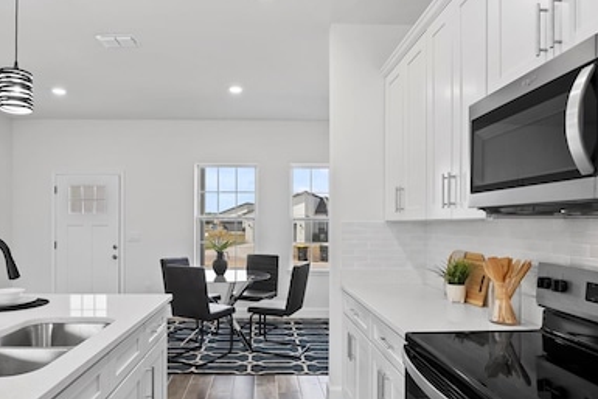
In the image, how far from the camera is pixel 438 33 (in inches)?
94.2

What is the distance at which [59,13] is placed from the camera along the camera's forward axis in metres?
3.14

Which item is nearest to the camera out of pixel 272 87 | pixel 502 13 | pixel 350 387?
pixel 502 13

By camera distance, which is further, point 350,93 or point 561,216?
point 350,93

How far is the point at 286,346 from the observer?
4745 mm

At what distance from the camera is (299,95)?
526 centimetres

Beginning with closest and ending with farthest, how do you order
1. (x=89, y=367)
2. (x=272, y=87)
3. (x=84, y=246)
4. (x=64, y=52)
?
(x=89, y=367) < (x=64, y=52) < (x=272, y=87) < (x=84, y=246)

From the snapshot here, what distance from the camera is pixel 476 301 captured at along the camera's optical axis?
2.43 metres

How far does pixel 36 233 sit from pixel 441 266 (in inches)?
220

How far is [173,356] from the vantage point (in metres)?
4.27

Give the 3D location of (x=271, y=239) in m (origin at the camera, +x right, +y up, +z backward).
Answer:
(-0.40, -0.56, -6.31)

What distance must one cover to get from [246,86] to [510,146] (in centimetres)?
366

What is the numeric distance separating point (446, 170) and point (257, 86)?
3.03 meters

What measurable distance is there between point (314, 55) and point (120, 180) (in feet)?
11.7

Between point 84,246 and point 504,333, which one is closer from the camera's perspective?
point 504,333

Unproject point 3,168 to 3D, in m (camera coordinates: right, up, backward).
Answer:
(-4.01, 0.42, -6.02)

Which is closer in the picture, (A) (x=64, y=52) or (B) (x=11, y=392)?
(B) (x=11, y=392)

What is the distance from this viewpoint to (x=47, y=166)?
246 inches

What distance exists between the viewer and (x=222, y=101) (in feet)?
18.0

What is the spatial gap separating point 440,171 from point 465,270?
0.57 meters

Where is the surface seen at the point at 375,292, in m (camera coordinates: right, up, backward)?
(0.46, -0.58, -2.84)

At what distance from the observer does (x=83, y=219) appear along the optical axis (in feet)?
20.5

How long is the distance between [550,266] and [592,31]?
85cm
